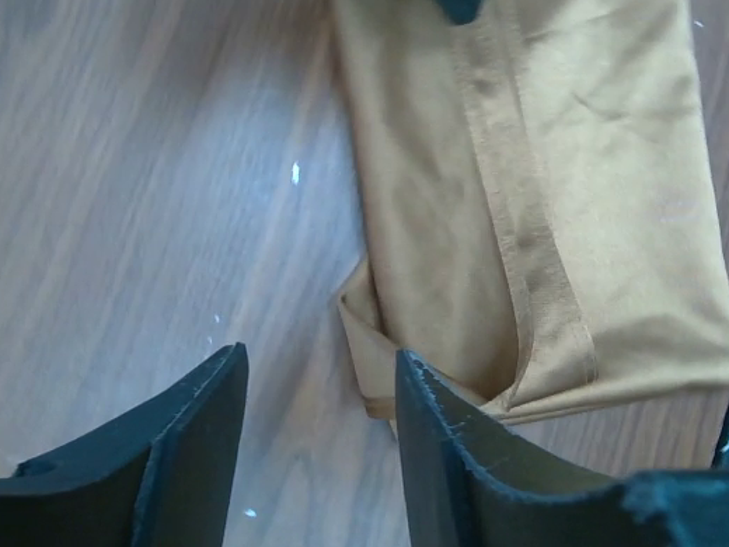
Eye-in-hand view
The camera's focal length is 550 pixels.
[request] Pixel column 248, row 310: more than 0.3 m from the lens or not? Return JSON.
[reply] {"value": false}
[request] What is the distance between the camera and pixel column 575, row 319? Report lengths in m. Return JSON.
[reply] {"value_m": 0.252}
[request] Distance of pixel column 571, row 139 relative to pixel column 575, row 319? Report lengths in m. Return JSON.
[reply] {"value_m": 0.083}
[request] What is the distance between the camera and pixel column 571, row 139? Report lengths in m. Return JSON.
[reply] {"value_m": 0.256}
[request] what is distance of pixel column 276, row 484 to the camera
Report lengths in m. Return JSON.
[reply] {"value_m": 0.238}
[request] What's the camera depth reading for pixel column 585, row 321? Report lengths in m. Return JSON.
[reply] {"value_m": 0.252}
